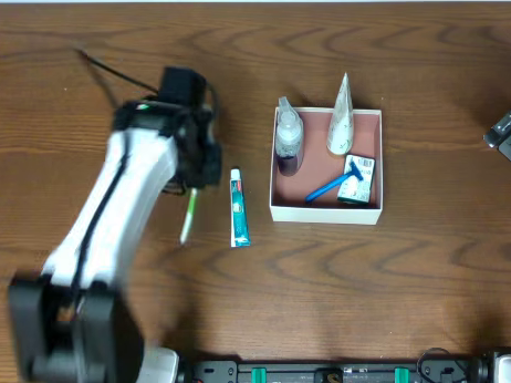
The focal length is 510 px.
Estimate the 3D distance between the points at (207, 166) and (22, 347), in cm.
35.8
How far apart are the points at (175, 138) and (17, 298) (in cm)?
22.6
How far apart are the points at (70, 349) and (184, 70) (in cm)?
34.7
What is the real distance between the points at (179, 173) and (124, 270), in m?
0.24
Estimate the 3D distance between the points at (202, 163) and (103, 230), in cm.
27.2
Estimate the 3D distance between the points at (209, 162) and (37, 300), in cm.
35.6
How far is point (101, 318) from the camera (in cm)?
41.3
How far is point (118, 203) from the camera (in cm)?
48.2
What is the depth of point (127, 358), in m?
0.46
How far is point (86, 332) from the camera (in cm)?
42.1
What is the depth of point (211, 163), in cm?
73.6
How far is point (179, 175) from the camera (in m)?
0.69
